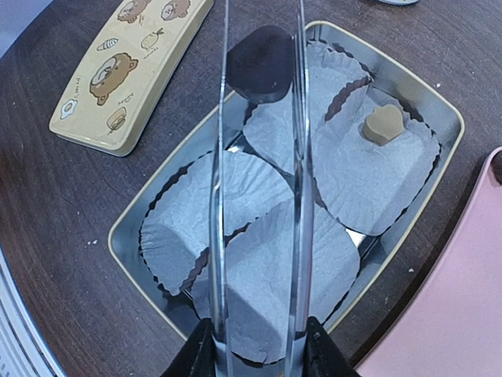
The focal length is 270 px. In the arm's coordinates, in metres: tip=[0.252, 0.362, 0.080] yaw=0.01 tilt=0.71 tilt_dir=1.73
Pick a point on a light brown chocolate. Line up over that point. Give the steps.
Light brown chocolate: pixel (383, 125)
Spot straight below the gripper: (271, 304)
Offset right in the image ≈ 0.078 m
Offset up in the image ≈ 0.106 m
Image right, in the arm's axes = (cos(yaw), sin(yaw)) = (cos(0.01), sin(0.01)) = (1.000, 0.010)
Image up, in the arm's axes = (-sin(yaw), cos(yaw)) = (-0.010, 1.000)
Move = offset right × image right + offset up × image up = 0.078 × (1.000, 0.010) + 0.106 × (-0.010, 1.000) = (0.077, 0.107) m
Goal = tip + move = (0.252, 0.362) + (0.077, 0.107) = (0.329, 0.469) m
Distance to move = √(0.077² + 0.107²) = 0.132 m
Lined up to begin with (within 0.02 m)? 0.132 ≥ 0.02, so no
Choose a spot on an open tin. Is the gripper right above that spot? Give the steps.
Open tin: pixel (129, 236)
Spot straight below the gripper: (271, 304)
Offset right in the image ≈ -0.082 m
Offset up in the image ≈ 0.040 m
Image right, in the arm's axes = (cos(yaw), sin(yaw)) = (cos(0.01), sin(0.01)) = (1.000, 0.010)
Image up, in the arm's axes = (-sin(yaw), cos(yaw)) = (-0.010, 1.000)
Move = offset right × image right + offset up × image up = -0.082 × (1.000, 0.010) + 0.040 × (-0.010, 1.000) = (-0.082, 0.039) m
Goal = tip + move = (0.252, 0.362) + (-0.082, 0.039) = (0.170, 0.401) m
Distance to move = √((-0.082)² + 0.039²) = 0.091 m
Lined up (within 0.02 m)? 0.091 ≥ 0.02, so no
